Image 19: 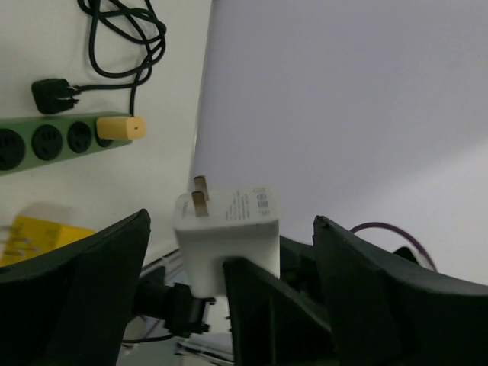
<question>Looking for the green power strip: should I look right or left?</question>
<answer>left</answer>
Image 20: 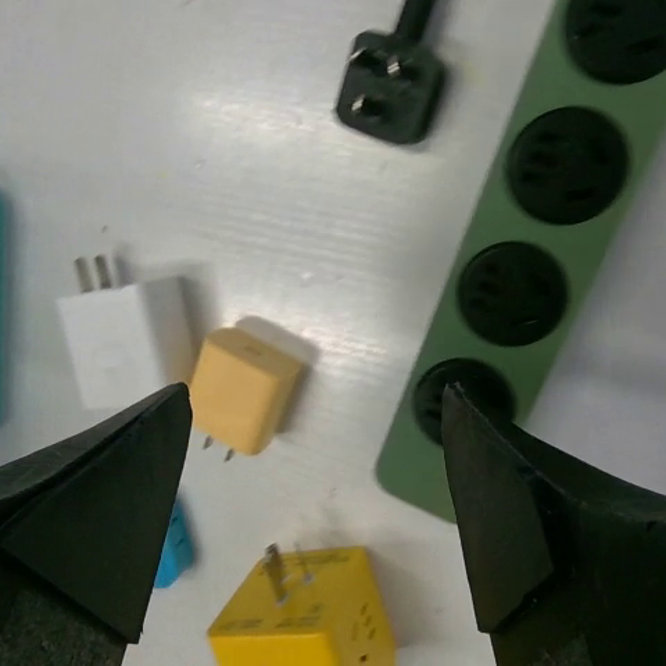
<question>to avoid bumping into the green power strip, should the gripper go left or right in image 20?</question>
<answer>left</answer>
